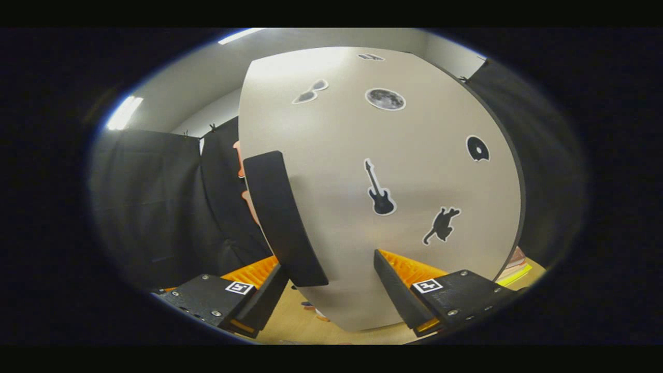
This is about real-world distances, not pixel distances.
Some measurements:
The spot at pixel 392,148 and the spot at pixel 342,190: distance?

0.066 m.

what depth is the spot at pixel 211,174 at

0.822 m.

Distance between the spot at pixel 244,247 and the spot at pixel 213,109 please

1.703 m.

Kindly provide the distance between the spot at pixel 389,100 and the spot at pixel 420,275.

0.188 m.

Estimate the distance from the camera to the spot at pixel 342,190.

0.145 m.

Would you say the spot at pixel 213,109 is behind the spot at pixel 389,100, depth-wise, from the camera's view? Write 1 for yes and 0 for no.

1

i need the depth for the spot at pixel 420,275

0.087 m.

